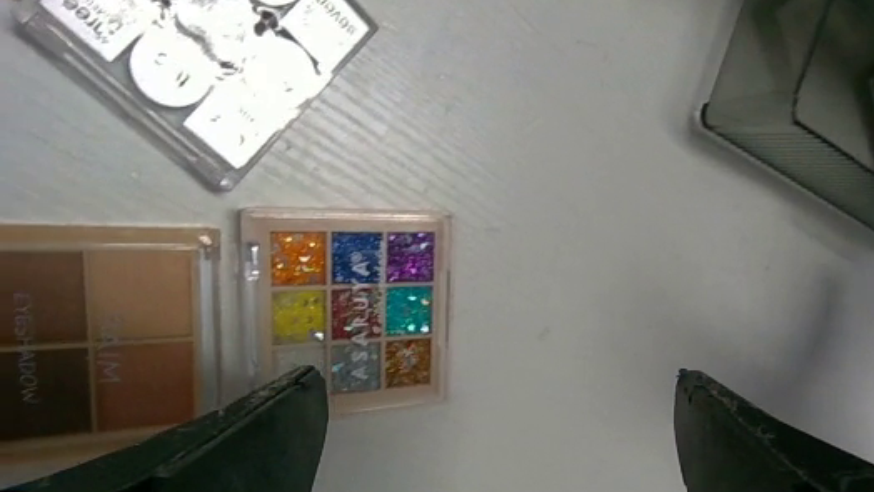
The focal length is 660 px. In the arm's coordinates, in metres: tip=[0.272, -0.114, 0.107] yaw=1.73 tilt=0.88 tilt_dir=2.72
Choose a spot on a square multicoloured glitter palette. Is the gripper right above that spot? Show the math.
Square multicoloured glitter palette: at (344, 307)
Where the gripper would land: (358, 317)
Offset right in the image: about -0.005 m
Offset up in the image: about 0.004 m
Image right, in the arm's axes = (cos(yaw), sin(yaw)) = (cos(1.73), sin(1.73)) = (-0.159, 0.987)
Image up, in the arm's axes = (-sin(yaw), cos(yaw)) = (-0.987, -0.159)
Move = offset right * image right + offset up * image up = -0.005 * (-0.159, 0.987) + 0.004 * (-0.987, -0.159) = (-0.003, -0.006) m
Target = tip + move = (0.272, -0.114) + (-0.003, -0.006) = (0.269, -0.120) m
Length of the move = sqrt((-0.003)^2 + (-0.006)^2) = 0.007 m
Lined up (within 0.02 m)? 0.007 < 0.02, so yes
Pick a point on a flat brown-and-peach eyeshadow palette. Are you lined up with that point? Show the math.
Flat brown-and-peach eyeshadow palette: at (100, 334)
Where the gripper would land: (358, 317)
Offset right in the image: about -0.076 m
Offset up in the image: about 0.003 m
Image right, in the arm's axes = (cos(yaw), sin(yaw)) = (cos(1.73), sin(1.73)) = (-0.159, 0.987)
Image up, in the arm's axes = (-sin(yaw), cos(yaw)) = (-0.987, -0.159)
Move = offset right * image right + offset up * image up = -0.076 * (-0.159, 0.987) + 0.003 * (-0.987, -0.159) = (0.009, -0.075) m
Target = tip + move = (0.272, -0.114) + (0.009, -0.075) = (0.281, -0.189) m
Length of the move = sqrt(0.009^2 + (-0.075)^2) = 0.076 m
Lined up (within 0.02 m)? 0.076 >= 0.02, so no
